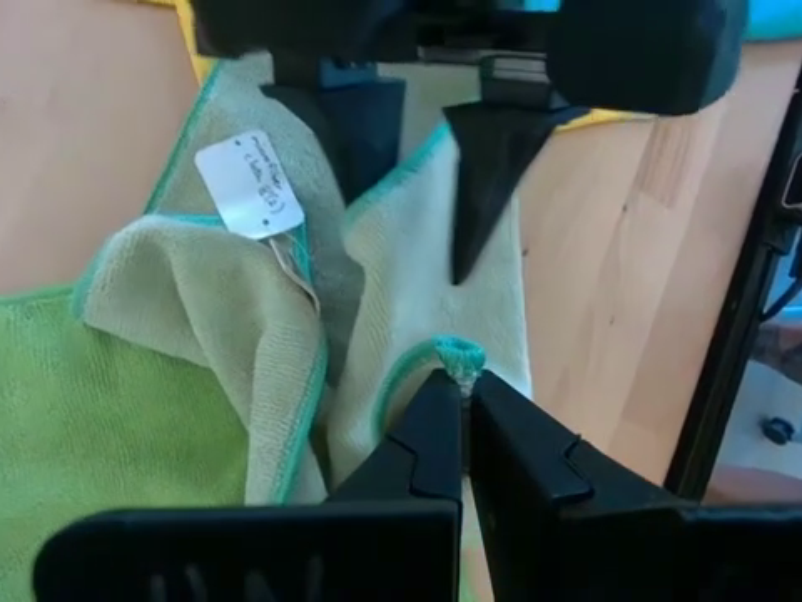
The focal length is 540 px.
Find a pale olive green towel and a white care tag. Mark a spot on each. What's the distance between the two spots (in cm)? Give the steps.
Pale olive green towel: at (231, 326), depth ≈ 23.6 cm
White care tag: at (249, 184), depth ≈ 26.2 cm
Offset across the image ≈ 6.8 cm
Depth offset = 26.2 − 23.6 = 2.6 cm
Distance = √(offset across the image² + depth offset²) = √(6.8² + 2.6²) = 7.3 cm
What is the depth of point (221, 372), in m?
0.237
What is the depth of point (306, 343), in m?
0.236
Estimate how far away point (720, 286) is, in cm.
34.8
